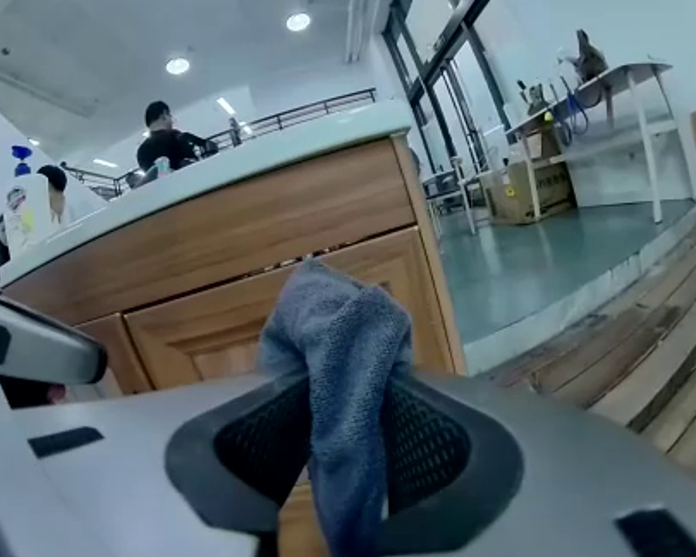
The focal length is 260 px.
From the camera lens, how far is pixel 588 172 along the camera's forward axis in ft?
4.737

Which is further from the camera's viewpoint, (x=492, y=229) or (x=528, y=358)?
(x=492, y=229)

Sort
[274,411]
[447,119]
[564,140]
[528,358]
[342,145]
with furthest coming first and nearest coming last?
[447,119] → [564,140] → [528,358] → [342,145] → [274,411]

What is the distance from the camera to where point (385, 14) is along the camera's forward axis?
3823mm

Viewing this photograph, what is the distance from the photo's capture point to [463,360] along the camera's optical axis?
0.731 ft

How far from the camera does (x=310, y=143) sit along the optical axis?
178mm

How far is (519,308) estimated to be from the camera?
726 mm

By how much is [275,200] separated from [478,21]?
13.399 ft

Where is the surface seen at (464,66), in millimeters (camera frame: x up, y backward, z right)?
(3032, -2809, 1717)

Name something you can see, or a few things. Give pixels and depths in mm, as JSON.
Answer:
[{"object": "blue-grey terry cloth", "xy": [337, 346], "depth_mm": 83}]

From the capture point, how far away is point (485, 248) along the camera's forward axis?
1.545 m

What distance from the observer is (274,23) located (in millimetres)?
4012

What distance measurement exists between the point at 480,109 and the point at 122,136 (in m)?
8.222

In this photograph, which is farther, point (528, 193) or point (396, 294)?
point (528, 193)

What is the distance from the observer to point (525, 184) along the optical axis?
1.707m

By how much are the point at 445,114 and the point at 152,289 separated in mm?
4984

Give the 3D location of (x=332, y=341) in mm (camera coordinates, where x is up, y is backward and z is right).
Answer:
(-20, -83, -5)
